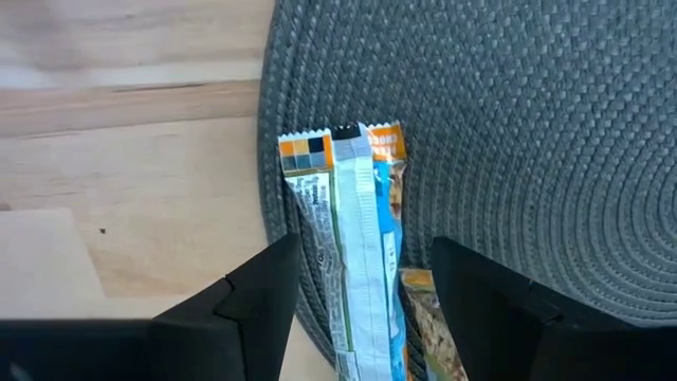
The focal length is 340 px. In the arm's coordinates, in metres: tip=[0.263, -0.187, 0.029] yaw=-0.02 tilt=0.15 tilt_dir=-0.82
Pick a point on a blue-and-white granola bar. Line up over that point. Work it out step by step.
Blue-and-white granola bar: at (364, 254)
Going straight down, the gripper lands at: (367, 236)
Gap right in the image ≈ -0.001 m
Gap up in the image ≈ -0.008 m
Image right, in the arm's axes = (cos(yaw), sin(yaw)) = (cos(-0.02), sin(-0.02)) = (1.000, -0.020)
Image up, in the arm's axes = (-sin(yaw), cos(yaw)) = (0.020, 1.000)
Move = gap right · image right + gap up · image up = -0.001 · (1.000, -0.020) + (-0.008) · (0.020, 1.000) = (-0.001, -0.008) m
New position = tip + move = (0.263, -0.187) + (-0.001, -0.008) = (0.262, -0.195) m
Length of the move = √((-0.001)² + (-0.008)²) = 0.008 m
Lined up before the move (within 0.02 m)? 0.008 < 0.02, so yes
